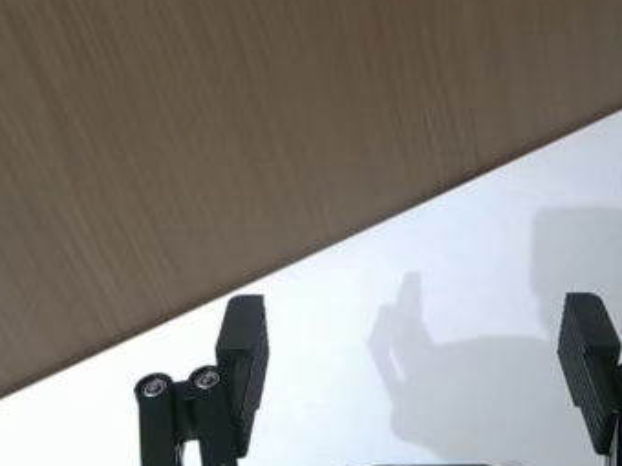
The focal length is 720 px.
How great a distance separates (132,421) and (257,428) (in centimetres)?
6.3

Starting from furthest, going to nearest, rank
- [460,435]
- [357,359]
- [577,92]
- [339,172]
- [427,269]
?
[577,92] > [339,172] > [427,269] > [357,359] > [460,435]

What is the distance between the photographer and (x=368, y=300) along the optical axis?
1.205 ft

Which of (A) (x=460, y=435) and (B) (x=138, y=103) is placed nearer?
(A) (x=460, y=435)

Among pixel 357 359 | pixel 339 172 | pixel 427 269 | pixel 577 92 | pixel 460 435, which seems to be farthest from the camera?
pixel 577 92

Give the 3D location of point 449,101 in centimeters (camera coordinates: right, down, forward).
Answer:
(8.1, -7.7, 41.3)

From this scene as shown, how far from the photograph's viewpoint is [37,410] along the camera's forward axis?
0.36 metres

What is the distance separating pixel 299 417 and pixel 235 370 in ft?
0.51

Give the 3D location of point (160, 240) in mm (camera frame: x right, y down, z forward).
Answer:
(-77, 3, 386)

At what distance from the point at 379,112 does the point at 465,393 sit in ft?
0.55

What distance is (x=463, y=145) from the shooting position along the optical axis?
431 millimetres

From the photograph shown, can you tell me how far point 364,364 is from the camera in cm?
33.1

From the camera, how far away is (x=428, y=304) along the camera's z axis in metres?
0.35

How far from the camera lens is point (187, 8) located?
1.102ft

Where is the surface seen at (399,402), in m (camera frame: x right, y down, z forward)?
(0.038, 0.071, 0.307)

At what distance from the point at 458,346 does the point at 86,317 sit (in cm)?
19.3

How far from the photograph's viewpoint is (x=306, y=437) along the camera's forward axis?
305 millimetres

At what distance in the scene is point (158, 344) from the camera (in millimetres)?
382

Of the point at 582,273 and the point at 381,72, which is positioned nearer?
the point at 582,273

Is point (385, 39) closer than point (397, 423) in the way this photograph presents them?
No

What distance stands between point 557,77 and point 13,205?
316 millimetres

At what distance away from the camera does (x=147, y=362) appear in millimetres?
372

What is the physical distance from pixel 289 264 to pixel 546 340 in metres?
0.16
